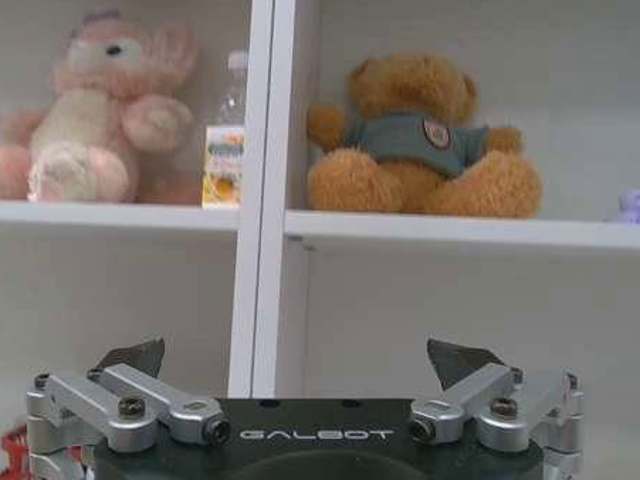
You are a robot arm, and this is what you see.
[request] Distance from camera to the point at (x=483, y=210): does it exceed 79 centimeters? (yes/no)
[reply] no
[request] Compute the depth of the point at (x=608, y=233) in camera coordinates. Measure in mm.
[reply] Looks like 434 millimeters.
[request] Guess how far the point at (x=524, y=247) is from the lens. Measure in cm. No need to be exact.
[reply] Approximately 48 centimeters.
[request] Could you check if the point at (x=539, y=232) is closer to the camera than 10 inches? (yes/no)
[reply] no
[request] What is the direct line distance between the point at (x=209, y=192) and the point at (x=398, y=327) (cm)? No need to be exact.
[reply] My estimate is 30 centimeters.
